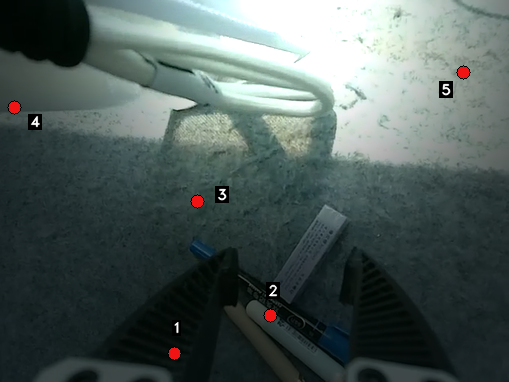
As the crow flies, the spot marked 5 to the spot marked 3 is 188 mm.
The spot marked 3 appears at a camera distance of 253 mm.
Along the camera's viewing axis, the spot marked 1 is 82 mm out.
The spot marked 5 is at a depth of 215 mm.
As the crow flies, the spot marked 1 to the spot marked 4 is 339 mm.
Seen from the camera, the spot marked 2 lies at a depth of 216 mm.
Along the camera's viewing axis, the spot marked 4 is 326 mm out.
